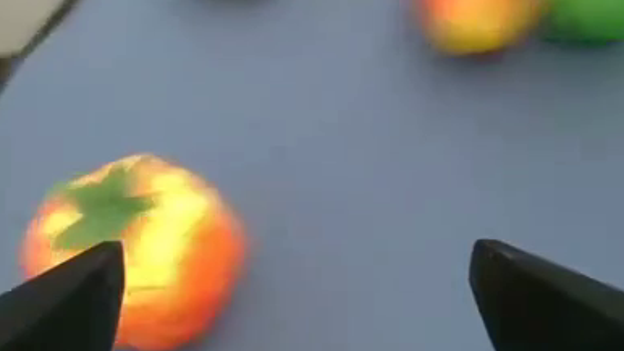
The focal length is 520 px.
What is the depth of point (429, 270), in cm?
23.3
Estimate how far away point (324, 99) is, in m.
0.296
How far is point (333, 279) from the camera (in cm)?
23.5
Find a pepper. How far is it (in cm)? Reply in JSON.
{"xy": [138, 249], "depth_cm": 18.2}
